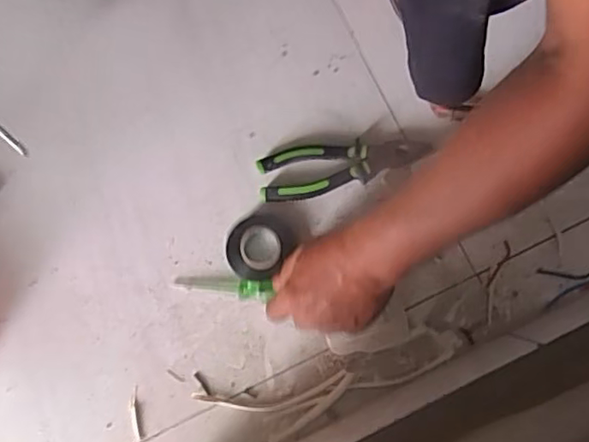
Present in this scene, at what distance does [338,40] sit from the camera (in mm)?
613

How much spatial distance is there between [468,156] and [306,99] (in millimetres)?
285

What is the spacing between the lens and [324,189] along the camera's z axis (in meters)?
0.590

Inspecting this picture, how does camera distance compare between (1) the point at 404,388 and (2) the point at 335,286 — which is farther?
(1) the point at 404,388

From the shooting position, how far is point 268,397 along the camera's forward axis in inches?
22.68

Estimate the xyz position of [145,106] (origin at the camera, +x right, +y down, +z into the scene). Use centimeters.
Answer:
(-16.0, -12.4, 62.8)

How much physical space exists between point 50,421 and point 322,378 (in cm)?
26.1

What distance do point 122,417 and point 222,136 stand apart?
0.289 meters

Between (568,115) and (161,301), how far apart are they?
1.394ft

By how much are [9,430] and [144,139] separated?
12.01 inches

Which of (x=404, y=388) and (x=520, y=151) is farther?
(x=404, y=388)

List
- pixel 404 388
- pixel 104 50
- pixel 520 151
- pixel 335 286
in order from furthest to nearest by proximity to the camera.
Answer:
pixel 104 50 > pixel 404 388 > pixel 335 286 > pixel 520 151

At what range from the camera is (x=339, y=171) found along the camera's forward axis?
0.585 m

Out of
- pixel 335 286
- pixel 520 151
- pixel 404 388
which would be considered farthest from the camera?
pixel 404 388

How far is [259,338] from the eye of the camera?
1.902 ft

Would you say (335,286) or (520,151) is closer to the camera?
(520,151)

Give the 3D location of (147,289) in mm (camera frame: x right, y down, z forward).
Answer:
(-145, 66, 595)

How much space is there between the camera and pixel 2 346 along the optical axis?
599 millimetres

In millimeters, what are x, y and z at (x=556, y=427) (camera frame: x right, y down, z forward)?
(142, 111, 317)

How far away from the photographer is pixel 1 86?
2.064 feet

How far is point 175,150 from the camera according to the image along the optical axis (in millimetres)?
615

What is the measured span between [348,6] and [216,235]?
0.285 m

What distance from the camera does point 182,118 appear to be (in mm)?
622
